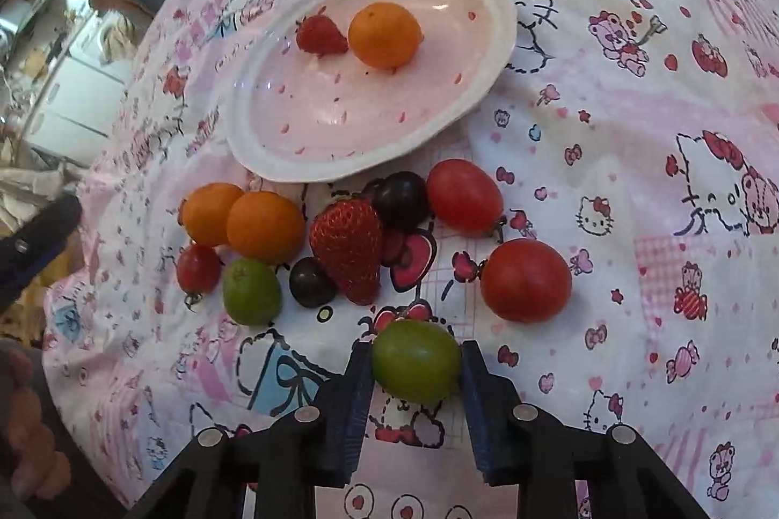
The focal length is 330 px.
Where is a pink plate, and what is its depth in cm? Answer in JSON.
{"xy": [305, 117], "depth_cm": 19.4}
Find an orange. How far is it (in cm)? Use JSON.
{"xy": [386, 35], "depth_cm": 15.2}
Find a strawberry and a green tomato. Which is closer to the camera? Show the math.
Strawberry: pixel (347, 234), depth ~ 13.6 cm
Green tomato: pixel (416, 355), depth ~ 10.7 cm
Compare the depths: 10.7 < 13.6
Closer: green tomato
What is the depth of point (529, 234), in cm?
13.3
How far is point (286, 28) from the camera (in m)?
0.20
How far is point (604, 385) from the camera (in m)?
0.10
